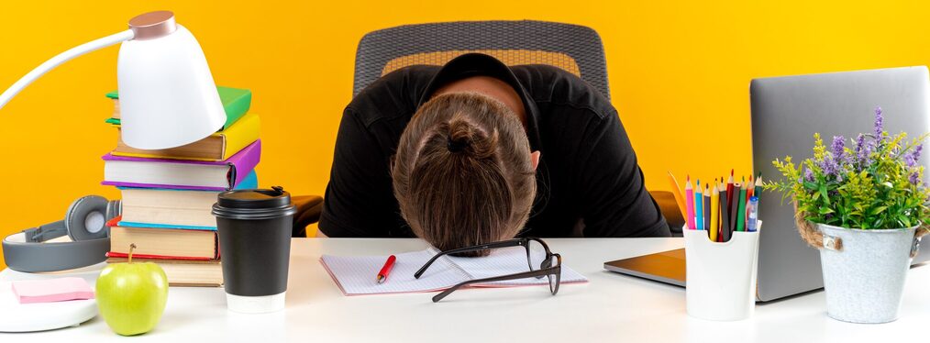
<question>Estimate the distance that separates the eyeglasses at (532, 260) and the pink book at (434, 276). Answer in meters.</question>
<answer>Approx. 0.16 meters</answer>
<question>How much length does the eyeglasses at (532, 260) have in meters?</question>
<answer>Approx. 0.19 meters</answer>
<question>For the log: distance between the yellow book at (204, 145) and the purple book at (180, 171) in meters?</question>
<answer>Approx. 0.04 meters</answer>
